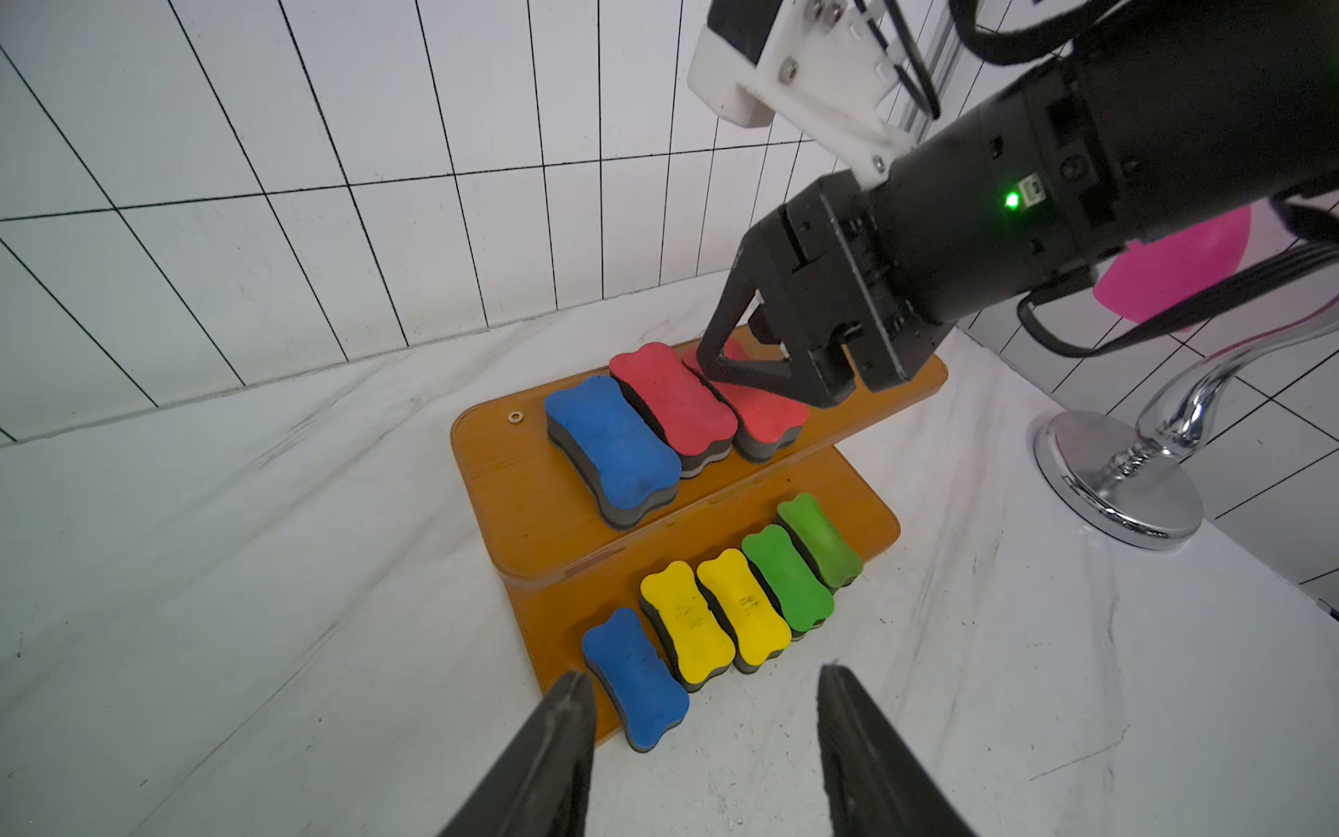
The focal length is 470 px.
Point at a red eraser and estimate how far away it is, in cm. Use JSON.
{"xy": [690, 420], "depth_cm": 22.3}
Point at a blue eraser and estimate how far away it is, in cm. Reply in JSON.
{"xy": [648, 695], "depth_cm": 26.5}
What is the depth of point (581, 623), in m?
0.306
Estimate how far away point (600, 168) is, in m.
0.467
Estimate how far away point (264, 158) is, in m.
0.328
